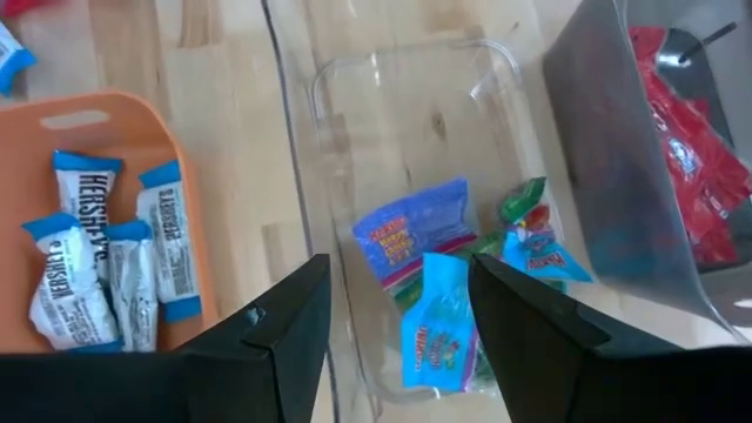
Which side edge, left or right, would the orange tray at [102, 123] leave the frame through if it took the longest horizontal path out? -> right
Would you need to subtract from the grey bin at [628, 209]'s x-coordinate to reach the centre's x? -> yes
